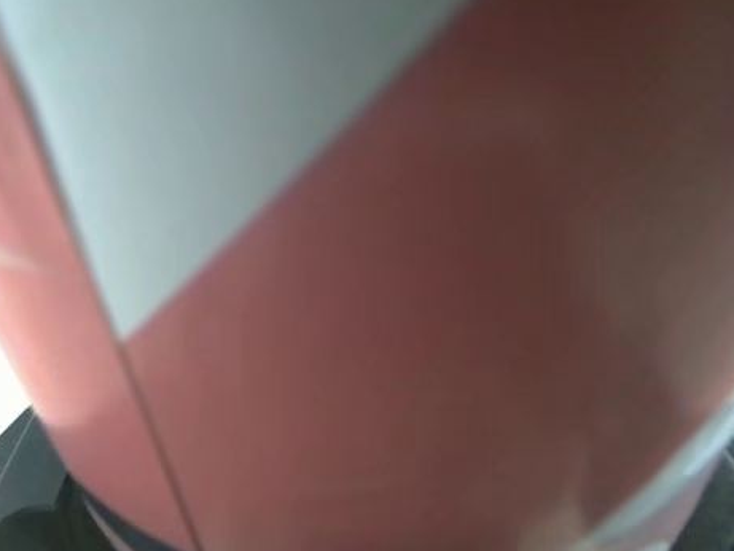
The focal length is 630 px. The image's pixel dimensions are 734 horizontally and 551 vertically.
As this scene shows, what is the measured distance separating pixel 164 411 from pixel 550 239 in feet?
0.110

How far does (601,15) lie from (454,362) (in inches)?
0.98

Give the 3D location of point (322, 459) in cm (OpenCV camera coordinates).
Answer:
(-0.4, 1.5, 5.2)

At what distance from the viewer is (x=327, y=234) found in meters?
0.043

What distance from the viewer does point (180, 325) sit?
0.154 feet

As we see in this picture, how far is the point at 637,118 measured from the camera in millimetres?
42

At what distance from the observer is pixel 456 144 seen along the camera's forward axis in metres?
0.041

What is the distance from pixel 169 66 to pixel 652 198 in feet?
0.110

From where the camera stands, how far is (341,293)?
4.4 centimetres

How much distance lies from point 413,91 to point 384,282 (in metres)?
0.013

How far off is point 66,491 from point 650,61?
62mm

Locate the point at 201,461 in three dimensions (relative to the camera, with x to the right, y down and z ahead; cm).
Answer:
(-1.5, 1.6, 5.3)

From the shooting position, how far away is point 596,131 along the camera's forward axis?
0.137 feet

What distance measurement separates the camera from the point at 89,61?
3.9 centimetres

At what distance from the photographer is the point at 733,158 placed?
0.045m

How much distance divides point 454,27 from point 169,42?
0.058 feet

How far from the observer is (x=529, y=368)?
0.161ft

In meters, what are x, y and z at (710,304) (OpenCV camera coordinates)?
(0.027, 0.002, 0.052)
